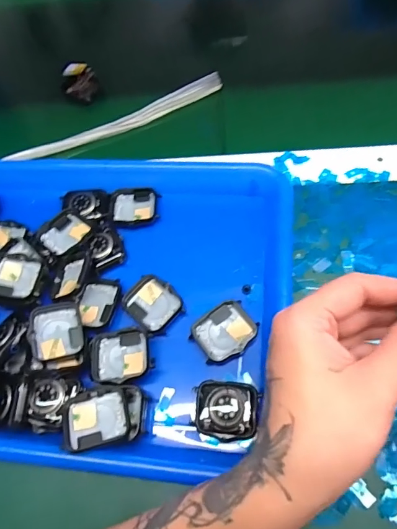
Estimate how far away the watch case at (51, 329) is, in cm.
30.4
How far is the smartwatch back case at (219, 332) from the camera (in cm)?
30.6
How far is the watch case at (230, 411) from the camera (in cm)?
28.2
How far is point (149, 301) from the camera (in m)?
0.319
